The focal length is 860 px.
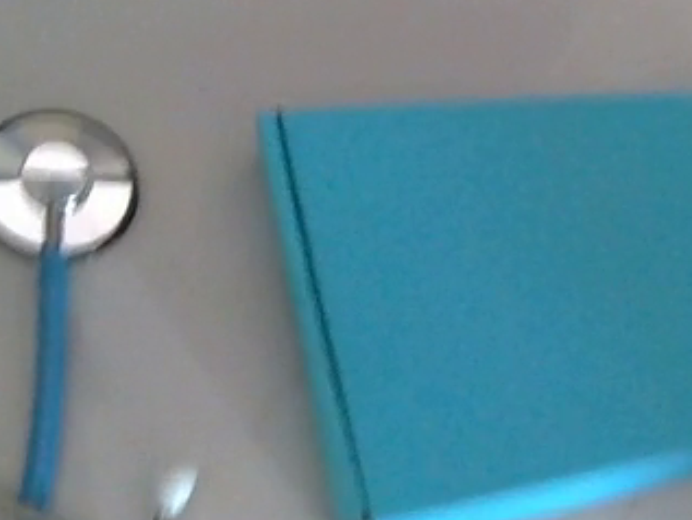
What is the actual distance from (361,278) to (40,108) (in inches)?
4.70

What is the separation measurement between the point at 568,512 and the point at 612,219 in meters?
0.098

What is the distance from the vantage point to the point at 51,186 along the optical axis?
0.891 ft

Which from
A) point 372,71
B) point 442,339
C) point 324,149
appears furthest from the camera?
point 372,71

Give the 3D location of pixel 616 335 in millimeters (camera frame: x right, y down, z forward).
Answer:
(85, 23, 261)

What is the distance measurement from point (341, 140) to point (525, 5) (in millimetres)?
127

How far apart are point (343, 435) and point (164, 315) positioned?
7.2 cm

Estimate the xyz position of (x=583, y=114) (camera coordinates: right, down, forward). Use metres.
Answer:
(0.083, -0.051, 0.296)

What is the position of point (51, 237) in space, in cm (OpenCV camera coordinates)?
(-8.4, -0.6, 26.4)

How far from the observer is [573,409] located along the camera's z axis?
0.812 ft

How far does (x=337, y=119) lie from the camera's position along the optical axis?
0.276 m

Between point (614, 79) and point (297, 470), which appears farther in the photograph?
point (614, 79)

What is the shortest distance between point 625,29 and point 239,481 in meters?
0.243

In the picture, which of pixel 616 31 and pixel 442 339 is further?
pixel 616 31

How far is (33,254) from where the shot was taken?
0.266 meters

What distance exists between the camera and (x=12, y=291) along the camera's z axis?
0.870ft

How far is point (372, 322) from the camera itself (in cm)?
24.8

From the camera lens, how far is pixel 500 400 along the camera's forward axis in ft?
0.803

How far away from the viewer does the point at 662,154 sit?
0.295m

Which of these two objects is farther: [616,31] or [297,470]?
[616,31]

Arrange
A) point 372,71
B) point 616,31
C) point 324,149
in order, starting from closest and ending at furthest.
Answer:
point 324,149 → point 372,71 → point 616,31

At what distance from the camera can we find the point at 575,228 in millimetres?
275

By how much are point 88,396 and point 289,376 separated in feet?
0.188
